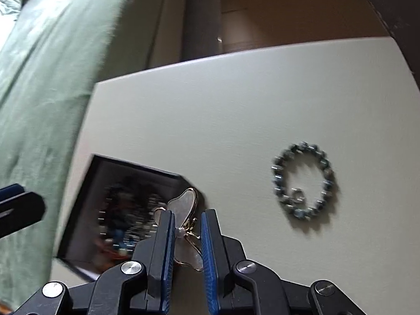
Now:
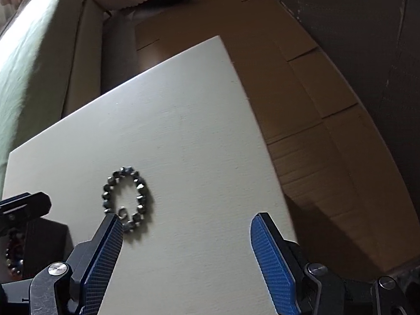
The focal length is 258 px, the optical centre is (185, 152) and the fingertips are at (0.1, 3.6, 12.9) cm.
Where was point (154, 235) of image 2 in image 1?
[336, 228]
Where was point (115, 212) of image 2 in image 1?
[287, 193]
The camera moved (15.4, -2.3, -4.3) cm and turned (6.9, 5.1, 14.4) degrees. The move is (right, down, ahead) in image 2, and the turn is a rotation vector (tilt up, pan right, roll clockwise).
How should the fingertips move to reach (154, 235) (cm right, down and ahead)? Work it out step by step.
In image 1: (336, 228)
Lens distortion: too large to triangulate
Estimated depth: about 23.0 cm
Right of the camera: about -2.9 cm
Down from the camera: about 7.7 cm
Offset = (right, down, depth) - fingertips = (-2.9, 7.7, 23.0) - (0.1, 3.6, 12.9) = (-3.0, 4.1, 10.1) cm
Would the fingertips close on that exact spot? no
